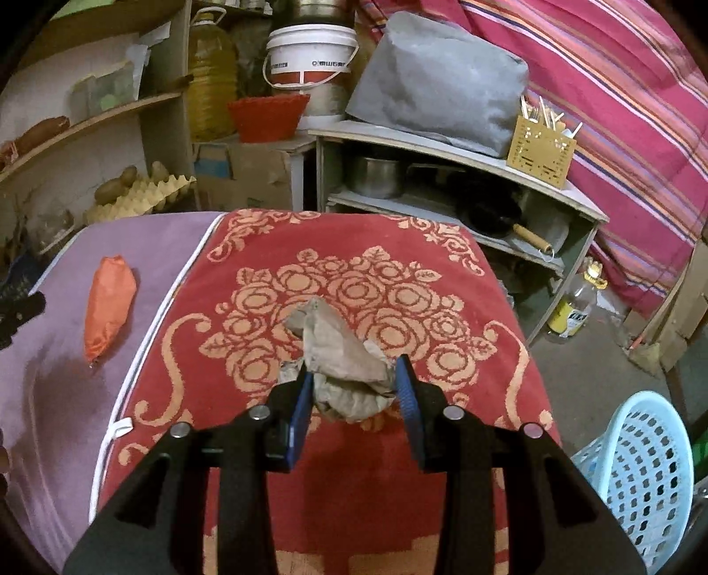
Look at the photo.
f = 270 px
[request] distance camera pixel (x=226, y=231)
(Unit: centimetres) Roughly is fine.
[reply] 30 cm
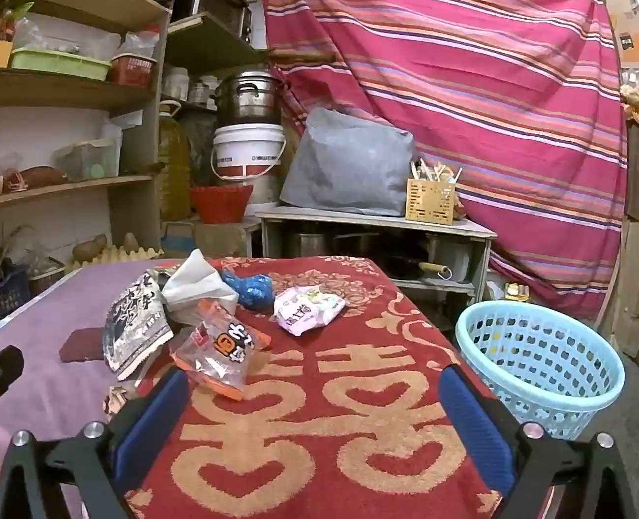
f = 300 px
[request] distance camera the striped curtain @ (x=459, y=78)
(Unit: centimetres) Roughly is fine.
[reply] 102 cm
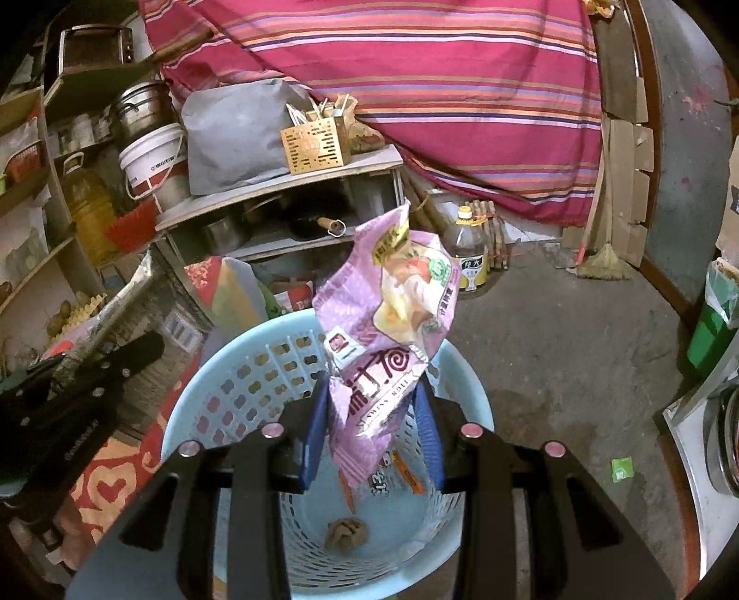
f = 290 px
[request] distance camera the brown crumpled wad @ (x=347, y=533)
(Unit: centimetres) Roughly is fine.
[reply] 24 cm
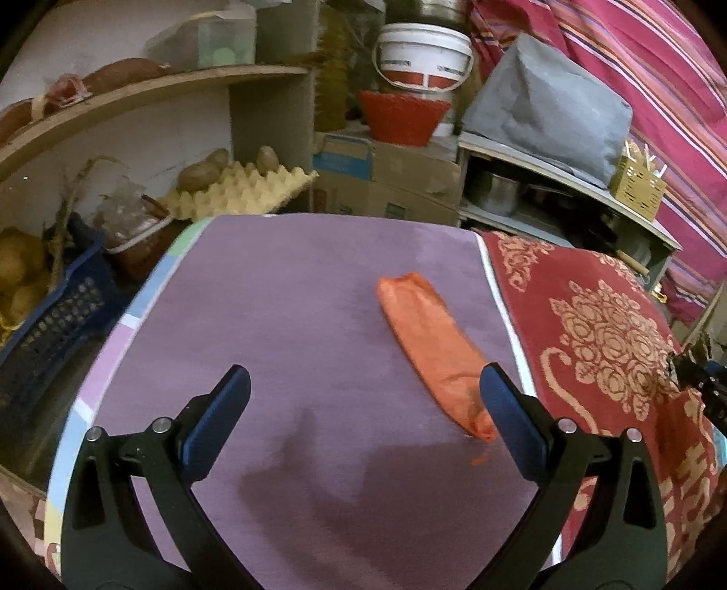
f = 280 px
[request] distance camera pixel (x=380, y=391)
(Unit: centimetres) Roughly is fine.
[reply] 18 cm
